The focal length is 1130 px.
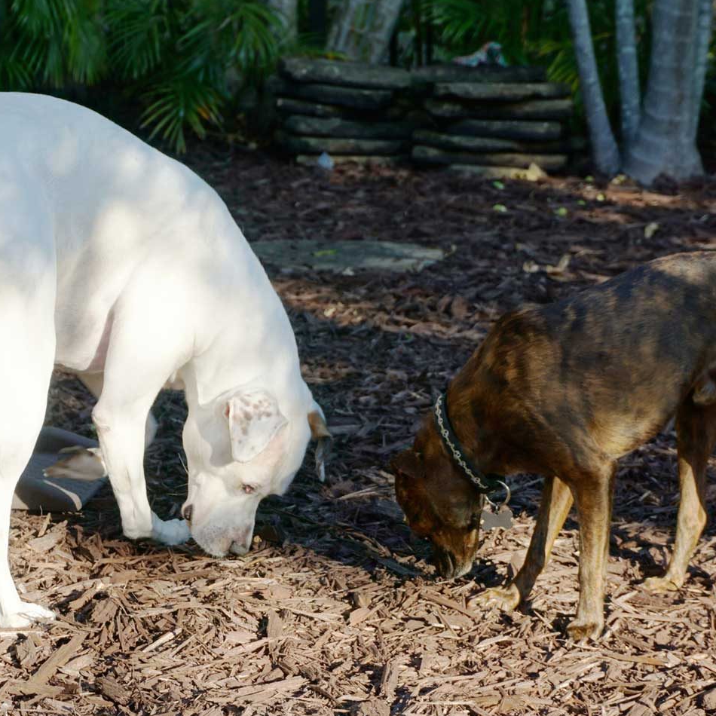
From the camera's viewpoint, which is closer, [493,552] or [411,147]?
[493,552]

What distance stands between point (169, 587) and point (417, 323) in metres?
3.11

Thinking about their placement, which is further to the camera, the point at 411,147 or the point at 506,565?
the point at 411,147

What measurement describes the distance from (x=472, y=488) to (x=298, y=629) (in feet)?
2.53

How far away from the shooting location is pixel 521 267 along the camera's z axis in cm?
787

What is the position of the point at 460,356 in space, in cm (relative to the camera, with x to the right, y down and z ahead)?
(57, -1, 630)

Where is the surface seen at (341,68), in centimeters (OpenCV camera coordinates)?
(-17, -283, 1101)

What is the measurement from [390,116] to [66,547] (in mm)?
7798

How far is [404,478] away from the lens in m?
4.06

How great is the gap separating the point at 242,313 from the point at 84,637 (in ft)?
4.10

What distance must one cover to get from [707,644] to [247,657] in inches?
60.1

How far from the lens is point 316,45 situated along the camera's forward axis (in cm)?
1236

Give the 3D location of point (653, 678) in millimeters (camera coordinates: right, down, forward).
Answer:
(937, 1016, 3609)

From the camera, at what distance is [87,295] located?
392 centimetres

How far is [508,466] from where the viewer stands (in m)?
3.94

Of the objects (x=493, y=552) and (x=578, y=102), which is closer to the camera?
(x=493, y=552)

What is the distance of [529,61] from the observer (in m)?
12.0

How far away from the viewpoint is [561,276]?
764 cm

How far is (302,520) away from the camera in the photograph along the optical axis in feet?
15.4

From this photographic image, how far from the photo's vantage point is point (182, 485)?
16.4 feet

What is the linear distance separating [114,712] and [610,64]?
10.1 m
